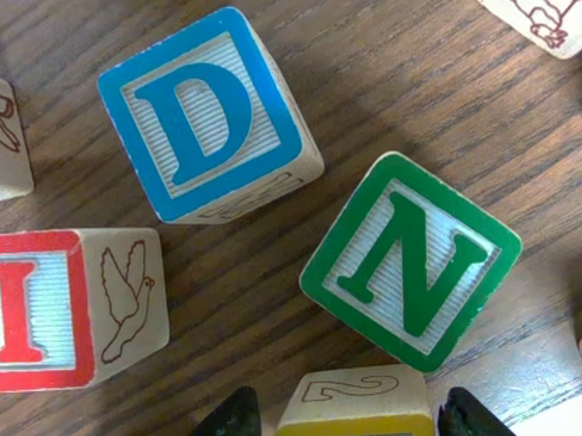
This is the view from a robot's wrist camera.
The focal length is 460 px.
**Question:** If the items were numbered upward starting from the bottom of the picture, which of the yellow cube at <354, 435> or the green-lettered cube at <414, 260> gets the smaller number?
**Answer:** the yellow cube

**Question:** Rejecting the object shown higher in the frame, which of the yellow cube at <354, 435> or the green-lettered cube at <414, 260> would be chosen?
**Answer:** the yellow cube

